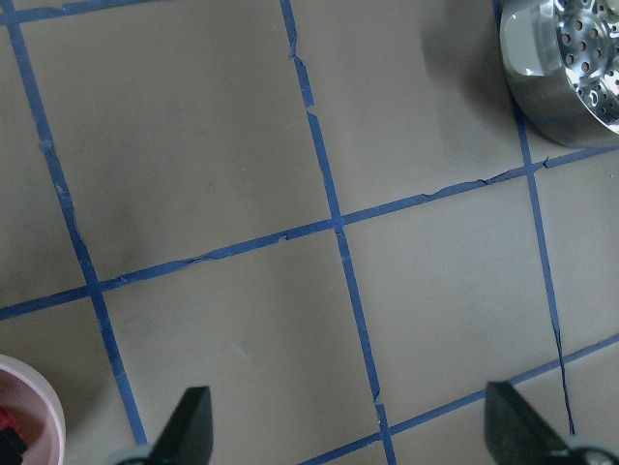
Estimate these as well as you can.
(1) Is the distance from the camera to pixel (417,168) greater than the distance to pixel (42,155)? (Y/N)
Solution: Y
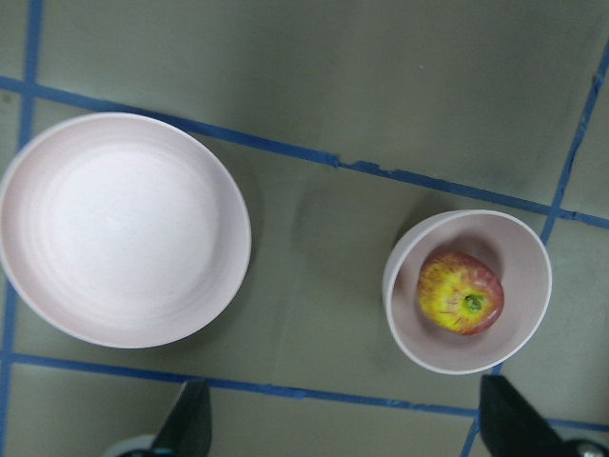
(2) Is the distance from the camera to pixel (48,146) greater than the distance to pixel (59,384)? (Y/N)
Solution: N
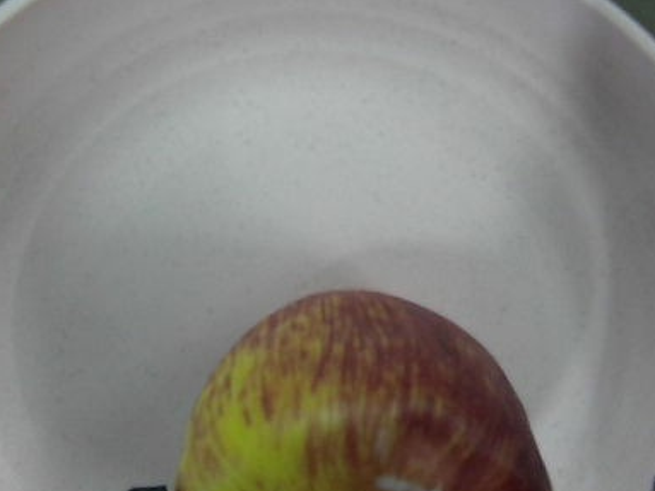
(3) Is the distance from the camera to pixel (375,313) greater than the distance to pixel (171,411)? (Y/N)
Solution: N
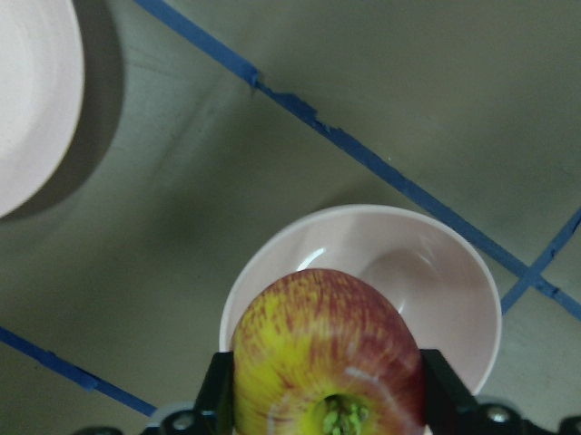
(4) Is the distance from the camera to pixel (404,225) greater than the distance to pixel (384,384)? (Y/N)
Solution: Y
